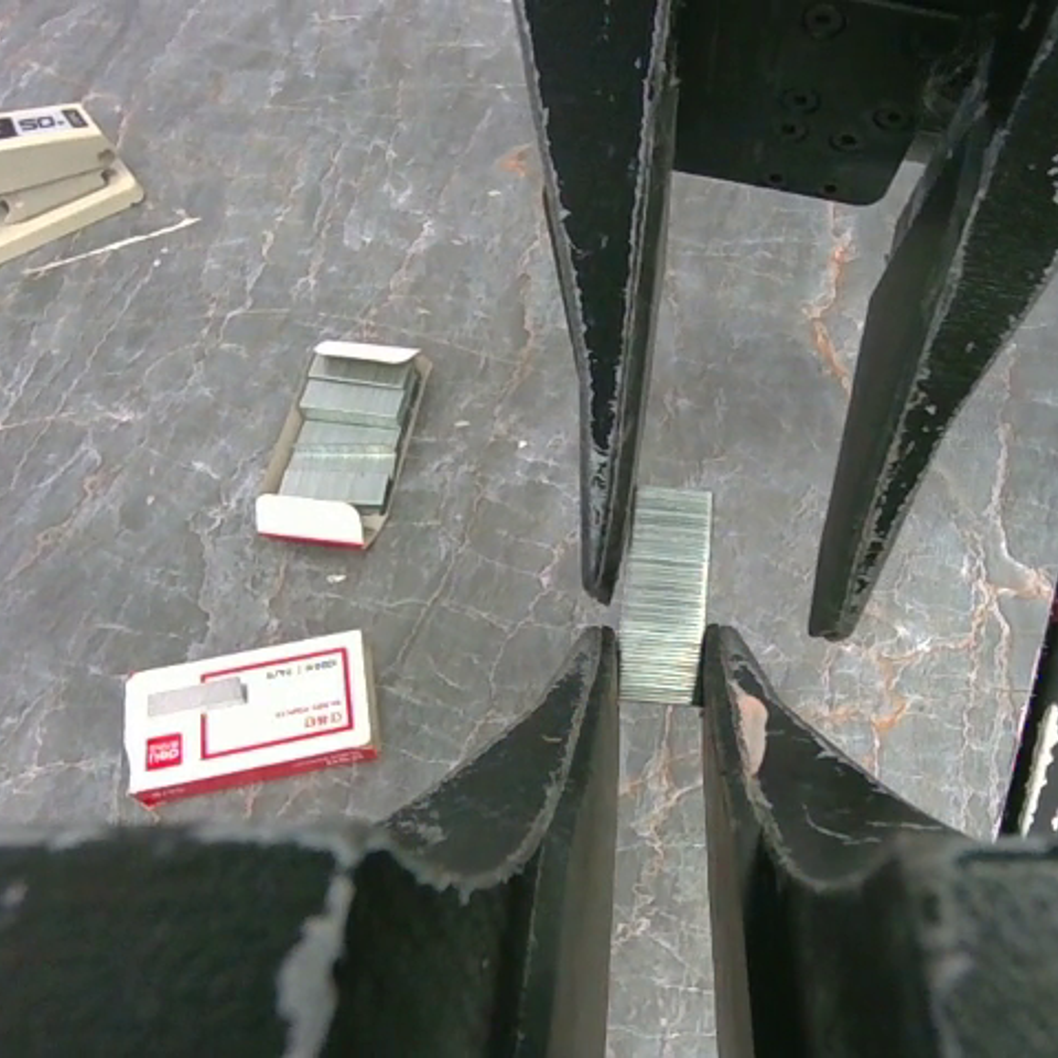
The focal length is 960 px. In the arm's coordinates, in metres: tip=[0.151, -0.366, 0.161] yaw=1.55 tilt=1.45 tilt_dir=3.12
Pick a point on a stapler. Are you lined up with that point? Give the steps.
Stapler: pixel (25, 166)
Where the gripper would land if lowered vertically: (661, 650)
Offset right in the picture: about -0.243 m
Offset up in the picture: about 0.249 m
Picture right, in the arm's axes = (cos(yaw), sin(yaw)) = (cos(1.55), sin(1.55)) = (0.021, 1.000)
Picture up, in the arm's axes = (-sin(yaw), cos(yaw)) = (-1.000, 0.021)
Move = offset right * picture right + offset up * picture up = -0.243 * (0.021, 1.000) + 0.249 * (-1.000, 0.021) = (-0.254, -0.238) m
Target = tip + move = (0.151, -0.366) + (-0.254, -0.238) = (-0.103, -0.604) m
Length of the move = sqrt((-0.254)^2 + (-0.238)^2) = 0.348 m
Lined up (within 0.02 m)? 0.348 >= 0.02, so no
